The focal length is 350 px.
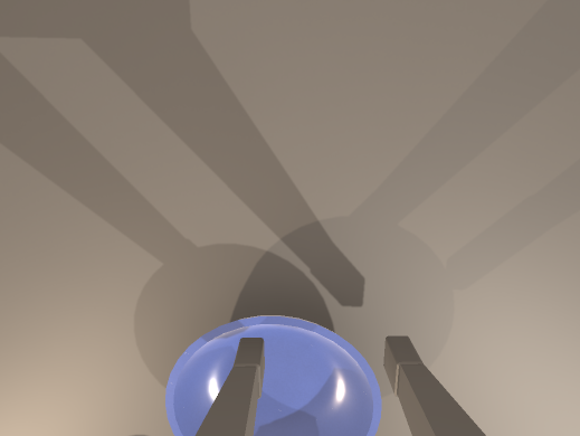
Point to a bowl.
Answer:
[295,405]

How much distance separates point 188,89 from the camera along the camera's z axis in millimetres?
115

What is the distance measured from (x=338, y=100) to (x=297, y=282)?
6.7 centimetres

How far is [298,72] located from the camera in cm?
11.2

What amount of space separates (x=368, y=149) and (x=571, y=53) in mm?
68

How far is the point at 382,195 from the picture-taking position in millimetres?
122

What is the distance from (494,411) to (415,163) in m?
0.12

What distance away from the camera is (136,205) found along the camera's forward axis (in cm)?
12.6

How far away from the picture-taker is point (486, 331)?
0.14 metres

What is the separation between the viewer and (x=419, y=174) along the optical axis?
119 millimetres

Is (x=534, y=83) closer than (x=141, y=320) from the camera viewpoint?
Yes

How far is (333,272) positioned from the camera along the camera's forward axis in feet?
0.43

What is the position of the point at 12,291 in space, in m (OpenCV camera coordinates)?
(-0.107, 0.029, 0.137)

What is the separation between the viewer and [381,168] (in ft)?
0.39

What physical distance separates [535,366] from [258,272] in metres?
0.12

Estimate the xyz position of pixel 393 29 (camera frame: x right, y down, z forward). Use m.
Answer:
(0.032, -0.058, 0.108)
